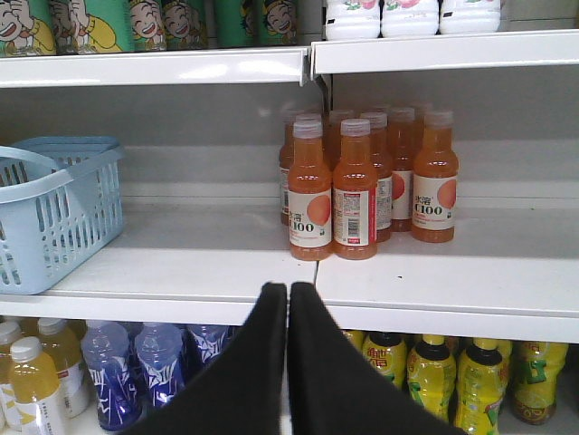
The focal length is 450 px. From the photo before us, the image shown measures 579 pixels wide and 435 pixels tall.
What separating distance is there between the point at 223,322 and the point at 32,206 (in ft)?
0.89

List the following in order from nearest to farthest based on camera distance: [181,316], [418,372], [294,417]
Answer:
[294,417], [181,316], [418,372]

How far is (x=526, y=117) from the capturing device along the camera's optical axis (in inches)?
29.83

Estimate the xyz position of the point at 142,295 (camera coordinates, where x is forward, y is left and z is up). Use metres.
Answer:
(0.580, 0.187, -0.118)

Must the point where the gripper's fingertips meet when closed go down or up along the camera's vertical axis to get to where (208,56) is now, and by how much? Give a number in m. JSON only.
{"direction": "up", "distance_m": 0.178}

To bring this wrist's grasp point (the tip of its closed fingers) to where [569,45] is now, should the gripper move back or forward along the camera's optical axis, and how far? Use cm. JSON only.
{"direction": "forward", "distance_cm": 27.9}

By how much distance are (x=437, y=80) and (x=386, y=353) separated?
0.46 m

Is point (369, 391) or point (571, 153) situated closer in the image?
point (369, 391)

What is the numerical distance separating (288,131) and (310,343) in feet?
2.17

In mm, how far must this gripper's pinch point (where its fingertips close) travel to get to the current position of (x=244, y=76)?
372

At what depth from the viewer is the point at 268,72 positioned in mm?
451

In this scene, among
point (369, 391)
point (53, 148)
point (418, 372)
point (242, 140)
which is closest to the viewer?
point (369, 391)

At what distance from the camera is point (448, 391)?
634mm

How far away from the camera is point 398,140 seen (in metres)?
0.69

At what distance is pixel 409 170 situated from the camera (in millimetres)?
692

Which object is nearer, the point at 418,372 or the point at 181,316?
the point at 181,316

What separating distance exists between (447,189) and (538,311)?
0.21 metres

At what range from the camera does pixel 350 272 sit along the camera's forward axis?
610 millimetres

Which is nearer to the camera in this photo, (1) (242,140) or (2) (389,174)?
(2) (389,174)

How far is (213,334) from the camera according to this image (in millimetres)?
762

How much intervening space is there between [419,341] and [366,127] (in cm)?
31.3

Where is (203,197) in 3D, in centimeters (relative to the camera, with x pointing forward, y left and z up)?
(89.1, 16.8, 1.4)

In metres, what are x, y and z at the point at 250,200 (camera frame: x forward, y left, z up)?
(0.876, 0.074, 0.006)

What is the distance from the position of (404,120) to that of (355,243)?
0.21m

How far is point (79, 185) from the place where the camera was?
0.63 m

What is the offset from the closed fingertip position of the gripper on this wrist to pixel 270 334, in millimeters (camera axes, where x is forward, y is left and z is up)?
(-32, 3, 4)

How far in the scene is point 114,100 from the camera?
0.86 m
